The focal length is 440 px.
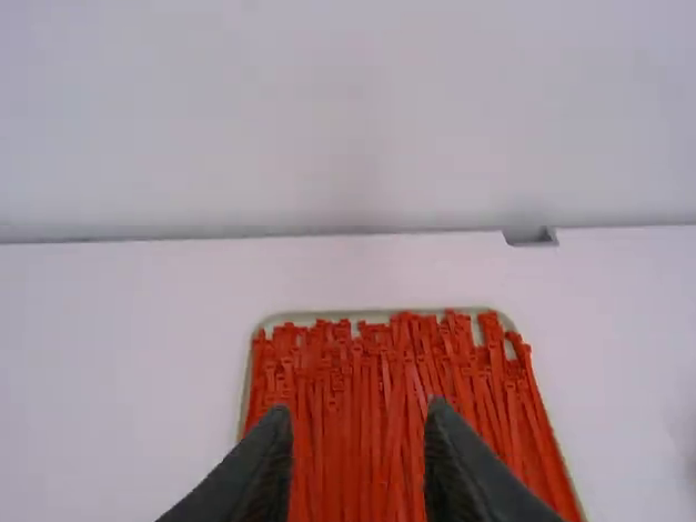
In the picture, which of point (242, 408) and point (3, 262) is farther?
point (3, 262)

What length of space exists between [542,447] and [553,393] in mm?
65

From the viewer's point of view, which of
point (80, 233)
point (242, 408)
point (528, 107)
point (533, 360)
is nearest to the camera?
point (242, 408)

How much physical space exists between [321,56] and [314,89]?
34 mm

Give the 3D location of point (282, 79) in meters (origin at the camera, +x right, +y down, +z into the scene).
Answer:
(-0.066, -0.184, 0.441)

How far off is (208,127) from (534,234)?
1.399 ft

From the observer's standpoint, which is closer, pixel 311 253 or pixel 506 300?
pixel 506 300

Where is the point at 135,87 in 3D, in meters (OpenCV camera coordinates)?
(-0.213, -0.174, 0.438)

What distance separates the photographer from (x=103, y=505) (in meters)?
0.321

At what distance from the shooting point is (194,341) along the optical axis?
16.84 inches

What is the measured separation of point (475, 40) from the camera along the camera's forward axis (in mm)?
419

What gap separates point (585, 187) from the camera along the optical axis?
53.8 centimetres

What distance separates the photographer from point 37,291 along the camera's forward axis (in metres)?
0.475

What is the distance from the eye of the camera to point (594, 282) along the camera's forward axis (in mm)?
486

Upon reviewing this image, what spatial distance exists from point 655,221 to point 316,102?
0.482 meters

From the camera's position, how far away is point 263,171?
0.509 metres

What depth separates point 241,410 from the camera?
0.369 metres
